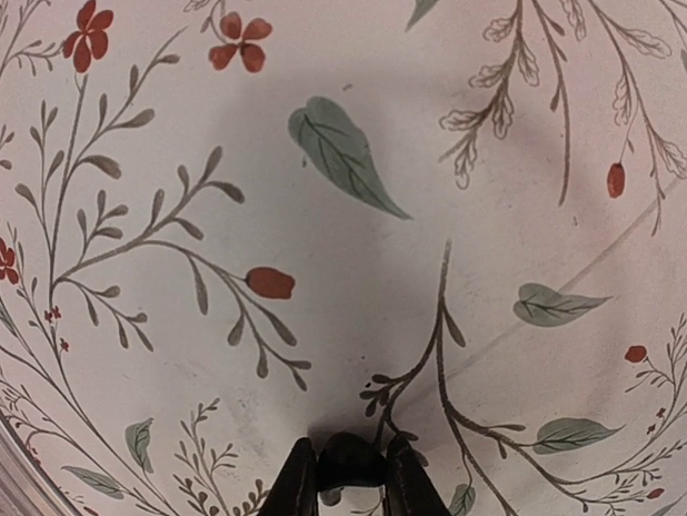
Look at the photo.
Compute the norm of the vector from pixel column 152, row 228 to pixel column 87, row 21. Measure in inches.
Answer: around 2.4 inches
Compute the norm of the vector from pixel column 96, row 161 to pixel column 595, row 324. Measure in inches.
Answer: around 5.2 inches
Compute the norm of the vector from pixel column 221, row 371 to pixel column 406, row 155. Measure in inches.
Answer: around 2.7 inches
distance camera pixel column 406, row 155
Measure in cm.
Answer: around 7.5 centimeters
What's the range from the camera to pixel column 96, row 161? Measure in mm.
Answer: around 80 millimeters
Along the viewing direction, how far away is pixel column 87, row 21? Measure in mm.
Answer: around 71 millimeters
